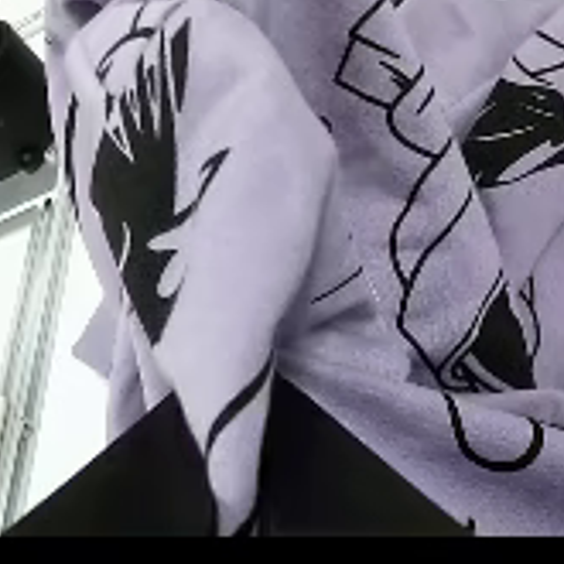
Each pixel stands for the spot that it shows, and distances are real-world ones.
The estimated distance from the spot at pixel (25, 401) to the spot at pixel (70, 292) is 71 millimetres.
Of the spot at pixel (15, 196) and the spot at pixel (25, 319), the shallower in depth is the spot at pixel (25, 319).
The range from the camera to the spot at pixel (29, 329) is 462 millimetres.
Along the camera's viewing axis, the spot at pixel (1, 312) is 484 millimetres out.
